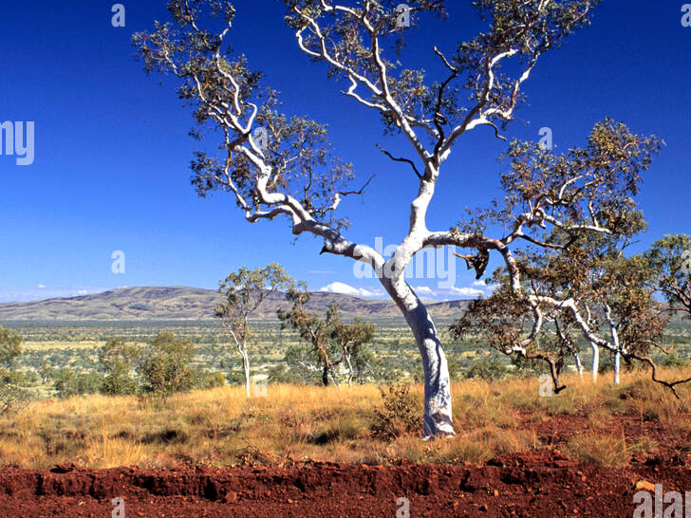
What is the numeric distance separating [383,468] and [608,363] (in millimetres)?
24169

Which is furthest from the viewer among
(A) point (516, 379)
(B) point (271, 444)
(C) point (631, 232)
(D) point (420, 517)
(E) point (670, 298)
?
(E) point (670, 298)

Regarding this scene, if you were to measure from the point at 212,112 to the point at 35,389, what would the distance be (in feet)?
72.1

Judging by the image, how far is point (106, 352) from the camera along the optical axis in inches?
1199

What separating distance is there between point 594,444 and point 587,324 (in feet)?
9.81

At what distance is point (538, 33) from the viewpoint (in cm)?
1097

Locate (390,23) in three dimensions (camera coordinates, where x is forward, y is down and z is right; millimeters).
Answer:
(10962, -3966, 803)

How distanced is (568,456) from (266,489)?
357 centimetres

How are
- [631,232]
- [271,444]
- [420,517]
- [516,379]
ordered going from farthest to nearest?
[516,379] > [631,232] > [271,444] > [420,517]

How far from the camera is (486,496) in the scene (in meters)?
6.18

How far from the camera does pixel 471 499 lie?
6.15 metres

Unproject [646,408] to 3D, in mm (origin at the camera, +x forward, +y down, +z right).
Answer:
(10543, 2649, 5353)

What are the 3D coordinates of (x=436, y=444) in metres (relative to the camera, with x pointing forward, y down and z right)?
(8.28, 2.52, 1.24)

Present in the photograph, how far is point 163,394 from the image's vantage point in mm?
17644

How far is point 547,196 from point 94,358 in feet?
157

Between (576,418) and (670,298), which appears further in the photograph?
(670,298)

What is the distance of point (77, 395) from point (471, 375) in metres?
15.2

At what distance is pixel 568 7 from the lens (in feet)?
35.5

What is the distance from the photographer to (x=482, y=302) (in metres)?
11.3

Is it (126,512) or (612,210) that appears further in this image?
(612,210)

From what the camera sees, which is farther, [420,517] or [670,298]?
[670,298]

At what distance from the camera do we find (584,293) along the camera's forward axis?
10287 mm

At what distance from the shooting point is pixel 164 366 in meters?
23.4
